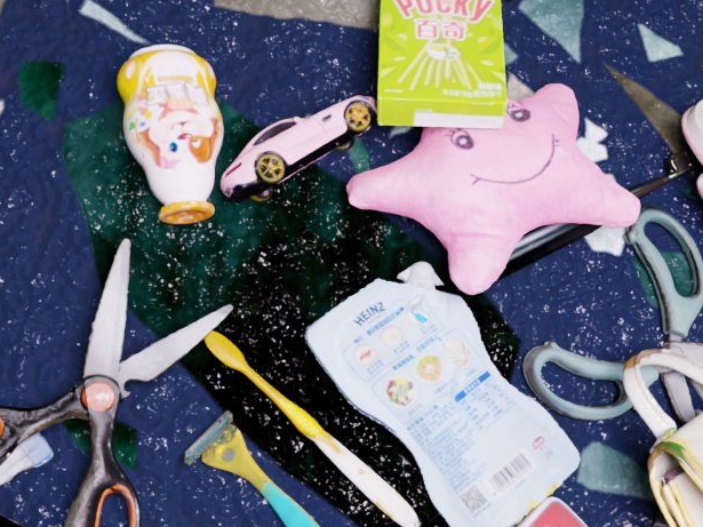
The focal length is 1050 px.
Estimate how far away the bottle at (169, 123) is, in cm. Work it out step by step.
Edge pixels: (156, 44), (187, 224)
Real size across the view ≈ 11.9 cm
Size in pixels = √((187 − 156)² + (224 − 44)²) = 183 px
Distance from the camera = focal length × real size / size in pixels = 1050 × 11.9 / 183 = 68.3 cm
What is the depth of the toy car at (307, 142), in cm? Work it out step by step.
Edge pixels: (220, 189), (372, 97)
Real size across the view ≈ 12.0 cm
Size in pixels = √((372 − 220)² + (189 − 97)²) = 178 px
Distance from the camera = focal length × real size / size in pixels = 1050 × 12.0 / 178 = 70.8 cm
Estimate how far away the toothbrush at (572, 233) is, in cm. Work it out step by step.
Edge pixels: (507, 263), (694, 161)
Real size across the view ≈ 15.6 cm
Size in pixels = √((694 − 507)² + (263 − 161)²) = 213 px
Distance from the camera = focal length × real size / size in pixels = 1050 × 15.6 / 213 = 76.9 cm
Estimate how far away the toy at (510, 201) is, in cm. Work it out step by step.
Edge pixels: (349, 203), (577, 101)
Real size across the view ≈ 17.3 cm
Size in pixels = √((577 − 349)² + (203 − 101)²) = 250 px
Distance from the camera = focal length × real size / size in pixels = 1050 × 17.3 / 250 = 72.7 cm
